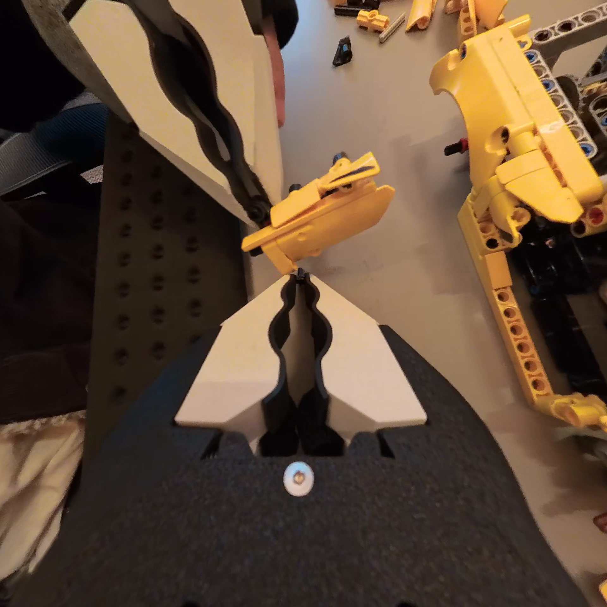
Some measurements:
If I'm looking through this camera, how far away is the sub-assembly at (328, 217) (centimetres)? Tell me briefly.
Around 11.0 cm.

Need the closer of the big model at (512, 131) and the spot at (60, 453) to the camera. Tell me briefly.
Looks like the big model at (512, 131).

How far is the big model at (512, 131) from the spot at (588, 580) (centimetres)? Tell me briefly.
Looks like 17.3 cm.

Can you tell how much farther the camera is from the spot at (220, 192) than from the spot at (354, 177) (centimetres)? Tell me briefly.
Something like 2.2 cm.

